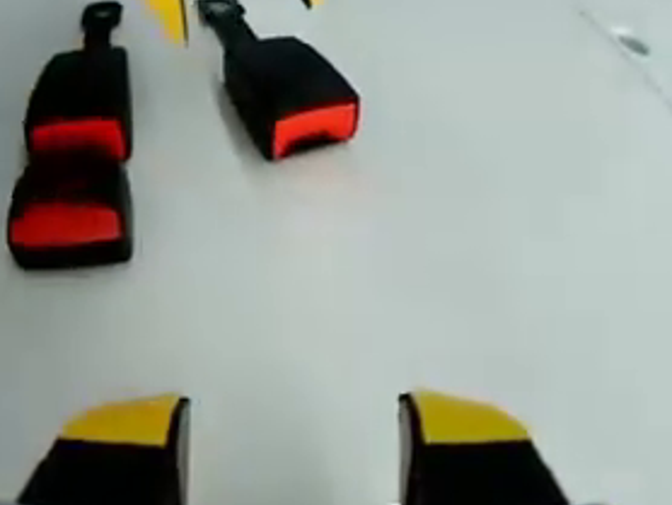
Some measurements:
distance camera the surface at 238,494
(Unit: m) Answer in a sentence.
The surface at 238,494 sits 0.161 m from the camera.
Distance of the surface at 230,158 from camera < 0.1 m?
No
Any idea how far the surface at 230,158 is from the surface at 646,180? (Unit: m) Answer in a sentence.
Going straight from the surface at 230,158 to the surface at 646,180 covers 0.262 m.
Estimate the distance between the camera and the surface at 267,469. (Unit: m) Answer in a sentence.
The camera sees the surface at 267,469 at a depth of 0.167 m.
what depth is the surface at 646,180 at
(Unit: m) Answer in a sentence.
The estimated depth of the surface at 646,180 from the camera is 0.289 m.
